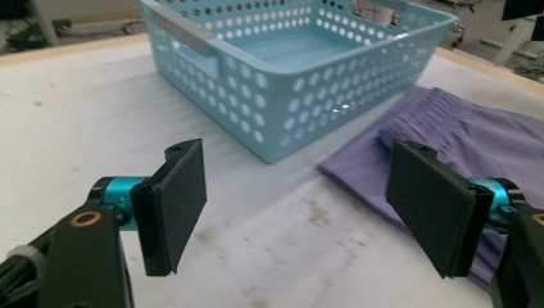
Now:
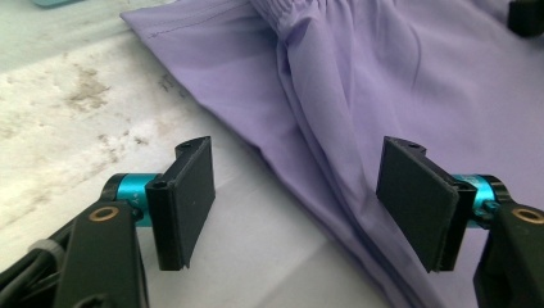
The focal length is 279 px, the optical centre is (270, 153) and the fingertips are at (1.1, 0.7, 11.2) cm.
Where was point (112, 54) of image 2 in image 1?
[318, 189]
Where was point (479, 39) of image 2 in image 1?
[533, 158]
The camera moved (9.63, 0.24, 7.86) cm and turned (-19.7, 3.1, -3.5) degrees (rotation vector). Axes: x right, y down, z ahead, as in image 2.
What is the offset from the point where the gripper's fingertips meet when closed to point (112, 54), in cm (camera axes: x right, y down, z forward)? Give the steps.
Same point in image 1: (318, 189)
Lens distortion: small
With the camera's turn undone = (318, 189) rotated by (19.7, -3.1, 3.5) degrees = (304, 95)
Disparity in x = 304 − 112 = 192 px
Pixels from centre = 304 − 270 = 34 px
Depth = (focal length × move right − pixels from centre × move ahead) / disparity = (279 × 9.63 − 34 × 7.86) / 192 = (2686.77 − 267.24) / 192 = 2419.53 / 192 = 12.6 cm
Right of the camera = (x − centre x) × depth / focal length = (112 − 270) × 12.6 / 279 = -7.1 cm
Down from the camera = (y − centre y) × depth / focal length = (54 − 153) × 12.6 / 279 = -4.5 cm
From the fingertips = (right, down, depth) − fingertips = (-7.1, -4.5, 12.6) − (1.1, 0.7, 11.2) = (-8.2, -5.2, 1.4) cm
Would the fingertips close on that exact spot? no
